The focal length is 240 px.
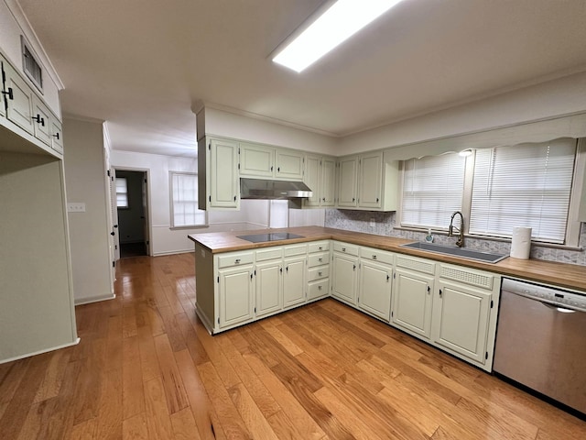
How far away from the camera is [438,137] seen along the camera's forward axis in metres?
2.73

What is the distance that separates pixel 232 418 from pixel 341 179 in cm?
330

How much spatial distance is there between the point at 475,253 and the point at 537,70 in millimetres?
1638

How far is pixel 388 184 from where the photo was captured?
330 centimetres

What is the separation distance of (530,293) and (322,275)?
214 centimetres

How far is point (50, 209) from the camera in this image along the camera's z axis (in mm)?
2223

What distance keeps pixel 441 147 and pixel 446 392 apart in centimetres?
238

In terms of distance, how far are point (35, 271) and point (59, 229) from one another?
417mm

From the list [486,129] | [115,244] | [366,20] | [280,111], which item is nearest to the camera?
[366,20]

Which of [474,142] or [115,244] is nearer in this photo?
[474,142]

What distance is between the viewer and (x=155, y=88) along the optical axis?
2283mm

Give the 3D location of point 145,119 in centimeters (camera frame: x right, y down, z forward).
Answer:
(-198, -134, 320)

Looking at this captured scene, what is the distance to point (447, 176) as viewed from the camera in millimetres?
2900

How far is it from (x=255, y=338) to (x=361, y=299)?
142cm

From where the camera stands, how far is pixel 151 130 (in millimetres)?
3689

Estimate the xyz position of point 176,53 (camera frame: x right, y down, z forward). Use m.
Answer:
(-0.84, -1.19, 1.72)

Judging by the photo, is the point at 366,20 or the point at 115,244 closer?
the point at 366,20

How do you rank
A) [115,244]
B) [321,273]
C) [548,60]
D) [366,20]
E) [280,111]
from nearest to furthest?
[366,20] < [548,60] < [280,111] < [321,273] < [115,244]

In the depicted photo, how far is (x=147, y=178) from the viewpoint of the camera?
5621mm

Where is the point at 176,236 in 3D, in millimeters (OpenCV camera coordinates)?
(-2983, 409, 6125)

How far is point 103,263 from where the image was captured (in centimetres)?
334

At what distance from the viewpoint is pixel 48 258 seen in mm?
2248

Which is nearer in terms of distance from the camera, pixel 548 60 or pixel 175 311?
pixel 548 60
